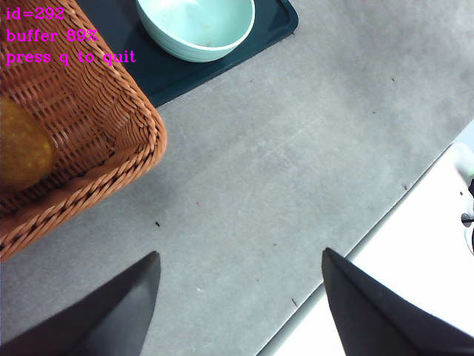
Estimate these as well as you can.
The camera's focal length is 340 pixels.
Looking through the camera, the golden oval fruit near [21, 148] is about 23.7 centimetres away.
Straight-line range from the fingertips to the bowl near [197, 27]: 33.4 centimetres.
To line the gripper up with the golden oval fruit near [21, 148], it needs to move 15.6 centimetres left.
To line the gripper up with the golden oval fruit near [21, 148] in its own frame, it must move 0.7 centimetres up.
